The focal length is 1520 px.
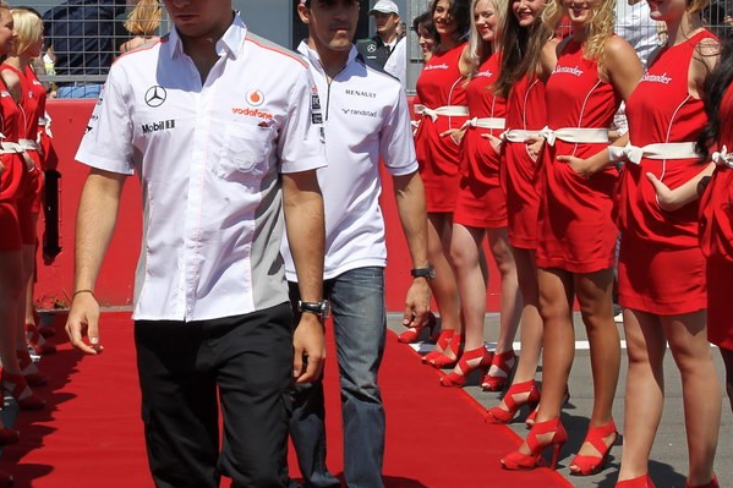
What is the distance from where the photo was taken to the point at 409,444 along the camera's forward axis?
7.31 m

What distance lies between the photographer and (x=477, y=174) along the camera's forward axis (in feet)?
29.7

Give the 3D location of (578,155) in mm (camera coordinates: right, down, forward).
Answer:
(932, -391, 6856)

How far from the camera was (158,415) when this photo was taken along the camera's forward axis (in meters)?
4.23

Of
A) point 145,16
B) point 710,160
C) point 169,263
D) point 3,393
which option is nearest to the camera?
point 169,263

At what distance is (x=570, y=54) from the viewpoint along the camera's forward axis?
710 centimetres

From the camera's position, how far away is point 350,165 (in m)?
5.82

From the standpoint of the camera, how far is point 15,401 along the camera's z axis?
8131mm

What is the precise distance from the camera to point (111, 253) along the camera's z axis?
38.0 ft

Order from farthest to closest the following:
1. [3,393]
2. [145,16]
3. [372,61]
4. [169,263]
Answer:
[372,61] → [145,16] → [3,393] → [169,263]

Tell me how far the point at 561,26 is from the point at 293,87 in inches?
141

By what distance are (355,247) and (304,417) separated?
0.67 m

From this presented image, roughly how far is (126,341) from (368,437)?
16.1ft

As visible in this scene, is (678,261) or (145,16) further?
(145,16)

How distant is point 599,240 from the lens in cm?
667

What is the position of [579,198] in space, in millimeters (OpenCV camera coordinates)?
(914, -196, 6690)

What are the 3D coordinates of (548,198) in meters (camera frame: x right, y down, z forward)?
(0.80, -0.20, 6.82)

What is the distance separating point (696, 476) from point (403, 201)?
153 cm

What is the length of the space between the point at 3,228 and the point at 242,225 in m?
3.73

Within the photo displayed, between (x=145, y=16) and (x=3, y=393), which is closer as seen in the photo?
(x=3, y=393)

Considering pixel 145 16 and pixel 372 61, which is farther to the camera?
pixel 372 61

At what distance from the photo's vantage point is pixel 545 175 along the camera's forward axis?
22.8 feet

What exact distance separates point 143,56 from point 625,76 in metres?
2.79
